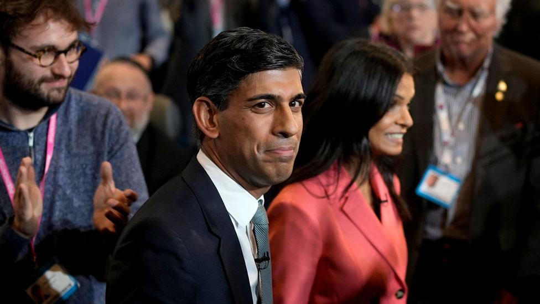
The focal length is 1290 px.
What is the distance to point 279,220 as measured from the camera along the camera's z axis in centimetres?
418

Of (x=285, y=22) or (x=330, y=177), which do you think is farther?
(x=285, y=22)

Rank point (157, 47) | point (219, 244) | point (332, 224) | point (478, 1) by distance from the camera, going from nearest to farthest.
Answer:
point (219, 244) < point (332, 224) < point (478, 1) < point (157, 47)

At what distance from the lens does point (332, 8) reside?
973 centimetres

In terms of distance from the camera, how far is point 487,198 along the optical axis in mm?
6148

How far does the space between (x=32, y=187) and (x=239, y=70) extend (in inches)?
38.2

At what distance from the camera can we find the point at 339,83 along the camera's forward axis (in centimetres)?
454

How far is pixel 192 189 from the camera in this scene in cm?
327

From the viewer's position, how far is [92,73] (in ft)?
19.1

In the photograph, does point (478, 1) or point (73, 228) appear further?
point (478, 1)

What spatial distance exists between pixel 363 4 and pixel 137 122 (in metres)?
3.33

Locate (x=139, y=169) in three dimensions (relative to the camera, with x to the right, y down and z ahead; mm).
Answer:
(-480, 65, 4742)

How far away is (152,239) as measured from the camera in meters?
2.96

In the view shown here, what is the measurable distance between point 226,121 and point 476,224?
3.07m

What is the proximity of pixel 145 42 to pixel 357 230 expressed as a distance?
504cm

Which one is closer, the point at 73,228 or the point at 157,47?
the point at 73,228

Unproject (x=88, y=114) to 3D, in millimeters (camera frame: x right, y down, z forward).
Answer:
(-652, -135, 4633)

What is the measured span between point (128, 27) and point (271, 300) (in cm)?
562

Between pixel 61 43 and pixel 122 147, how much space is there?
1.80 feet

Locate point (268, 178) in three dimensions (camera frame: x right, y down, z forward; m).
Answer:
(-0.01, 0.07, 3.37)

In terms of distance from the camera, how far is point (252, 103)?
326cm

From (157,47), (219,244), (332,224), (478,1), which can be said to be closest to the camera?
(219,244)

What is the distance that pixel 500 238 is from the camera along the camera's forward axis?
20.2ft
